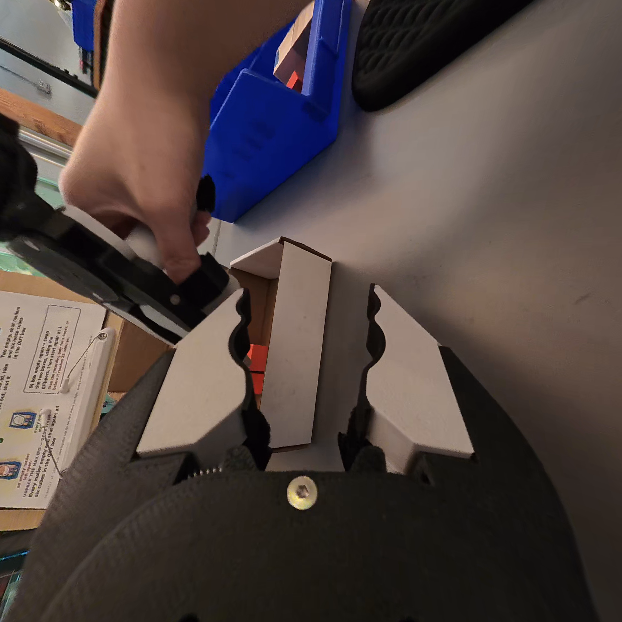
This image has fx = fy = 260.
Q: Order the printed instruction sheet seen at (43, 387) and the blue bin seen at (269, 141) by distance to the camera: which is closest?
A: That would be the blue bin.
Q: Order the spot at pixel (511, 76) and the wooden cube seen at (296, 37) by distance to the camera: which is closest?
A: That would be the spot at pixel (511, 76).
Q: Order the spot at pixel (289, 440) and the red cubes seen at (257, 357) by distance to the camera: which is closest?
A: That would be the spot at pixel (289, 440).
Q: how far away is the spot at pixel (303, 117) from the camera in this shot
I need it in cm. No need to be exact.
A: The depth is 24 centimetres.
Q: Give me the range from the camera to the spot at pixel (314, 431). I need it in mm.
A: About 205 millimetres from the camera.
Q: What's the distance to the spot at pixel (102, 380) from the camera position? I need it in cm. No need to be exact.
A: It's about 39 centimetres away.
